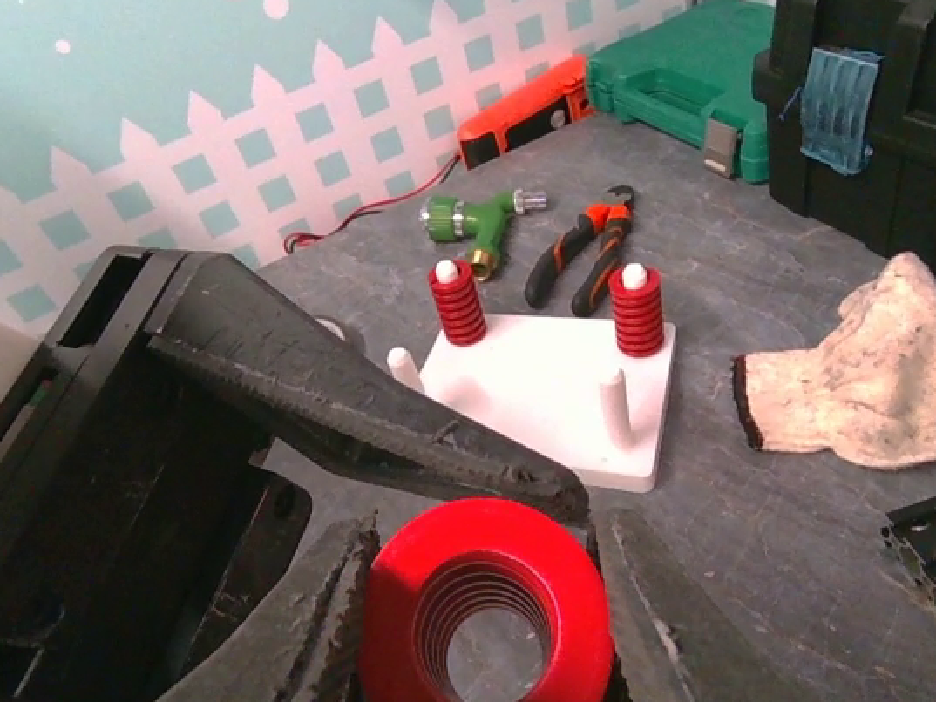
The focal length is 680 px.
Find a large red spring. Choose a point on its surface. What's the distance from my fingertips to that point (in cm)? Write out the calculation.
Where the fingertips would meet: pixel (468, 549), depth ≈ 9.6 cm
Large red spring: pixel (454, 284), depth ≈ 43.3 cm
Forward = object depth - fingertip depth = 43.3 - 9.6 = 33.7 cm
Right of the fingertips ≈ -0.6 cm
Down from the fingertips ≈ -5.3 cm
Distance = √(forward² + right² + down²) = √(33.7² + (-0.6)² + (-5.3)²) = 34.1 cm
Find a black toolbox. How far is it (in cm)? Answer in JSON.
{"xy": [891, 70], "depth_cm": 36.6}
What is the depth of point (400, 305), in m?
0.531
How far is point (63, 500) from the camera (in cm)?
11.6
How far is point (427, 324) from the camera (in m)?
0.507
